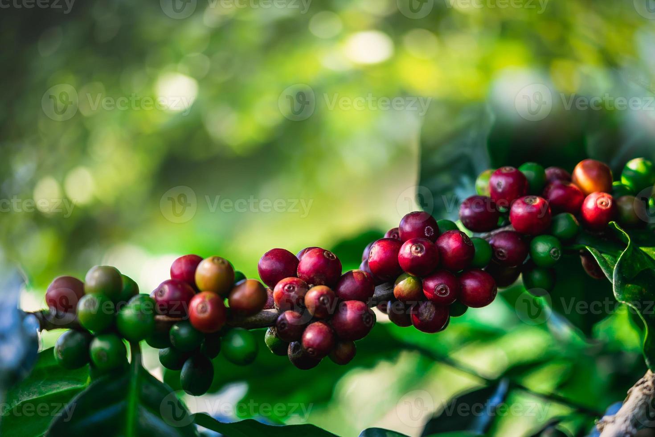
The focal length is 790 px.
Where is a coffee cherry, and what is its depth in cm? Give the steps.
Location: (137, 318)
Edges: (128, 339), (147, 294)
Span in pixels = sqrt((147 - 128)^2 + (339 - 294)^2) = 49 px
True span ≈ 1.5 cm
Distance = focal length * true span / span in pixels = 790 * 1.5 / 49 = 24.2 cm
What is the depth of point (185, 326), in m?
0.248
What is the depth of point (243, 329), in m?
0.253
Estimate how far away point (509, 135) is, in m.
0.368
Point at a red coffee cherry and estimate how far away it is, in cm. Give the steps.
Location: (320, 267)
Edges: (298, 265), (341, 270)
Span in pixels = sqrt((341 - 298)^2 + (270 - 265)^2) = 43 px
True span ≈ 1.4 cm
Distance = focal length * true span / span in pixels = 790 * 1.4 / 43 = 25.7 cm
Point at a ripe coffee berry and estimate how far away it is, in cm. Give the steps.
Location: (353, 320)
Edges: (334, 329), (372, 311)
Span in pixels = sqrt((372 - 334)^2 + (329 - 311)^2) = 42 px
True span ≈ 1.3 cm
Distance = focal length * true span / span in pixels = 790 * 1.3 / 42 = 24.5 cm
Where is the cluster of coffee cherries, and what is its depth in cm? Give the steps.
Location: (316, 306)
Edges: (285, 249), (345, 364)
Span in pixels = sqrt((345 - 285)^2 + (364 - 249)^2) = 130 px
True span ≈ 4.2 cm
Distance = focal length * true span / span in pixels = 790 * 4.2 / 130 = 25.5 cm
